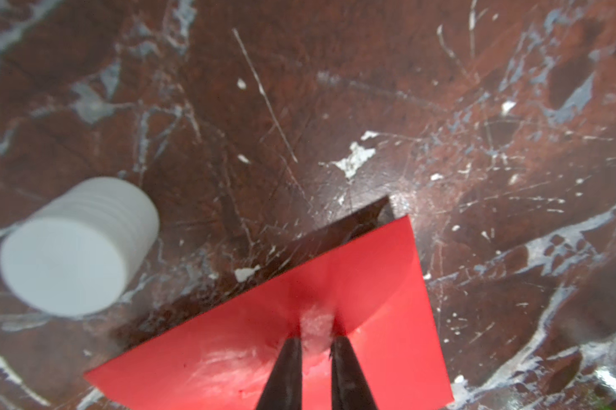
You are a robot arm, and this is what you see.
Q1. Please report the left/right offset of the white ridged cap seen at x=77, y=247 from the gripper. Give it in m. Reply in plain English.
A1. The left-right offset of the white ridged cap seen at x=77, y=247 with respect to the end effector is 0.050 metres to the left.

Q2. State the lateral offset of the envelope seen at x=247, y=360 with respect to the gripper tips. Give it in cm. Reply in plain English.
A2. The lateral move that lines the hand up with the envelope seen at x=247, y=360 is 2.5 centimetres to the left.

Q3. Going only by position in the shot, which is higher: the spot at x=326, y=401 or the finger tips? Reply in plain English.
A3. The finger tips are higher in the shot.

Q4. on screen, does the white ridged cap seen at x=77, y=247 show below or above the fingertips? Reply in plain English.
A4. In the image, the white ridged cap seen at x=77, y=247 is above the fingertips.

